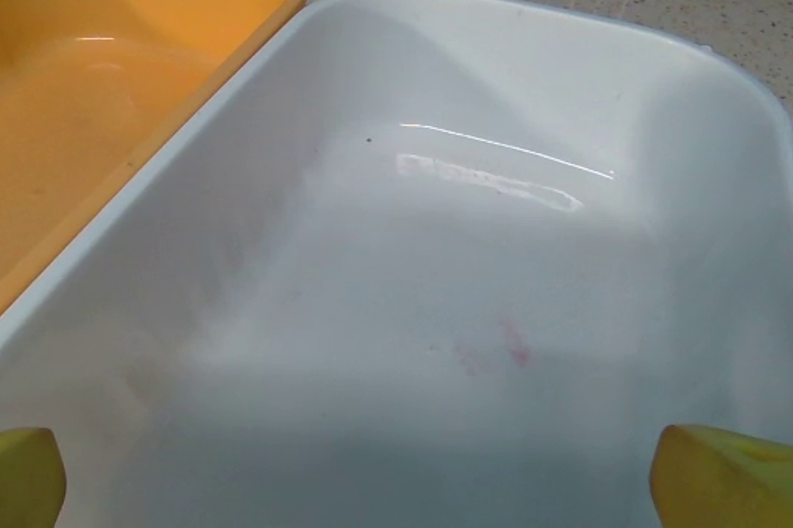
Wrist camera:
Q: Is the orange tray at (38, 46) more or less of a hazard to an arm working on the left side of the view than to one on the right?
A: more
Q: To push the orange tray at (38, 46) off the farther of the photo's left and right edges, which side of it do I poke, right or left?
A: left
